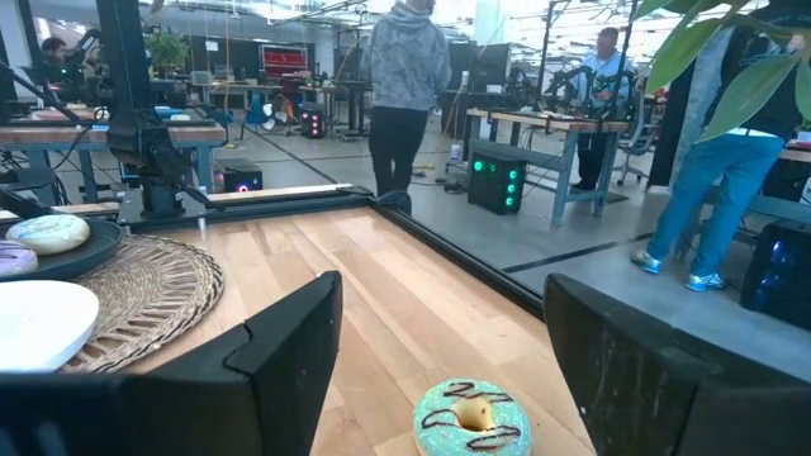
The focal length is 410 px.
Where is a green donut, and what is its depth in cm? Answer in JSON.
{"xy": [472, 412], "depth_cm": 29.5}
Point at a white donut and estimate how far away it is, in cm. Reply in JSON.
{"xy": [47, 233], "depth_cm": 51.3}
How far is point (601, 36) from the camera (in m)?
3.562
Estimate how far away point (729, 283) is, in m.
2.693
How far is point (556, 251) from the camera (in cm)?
309.4
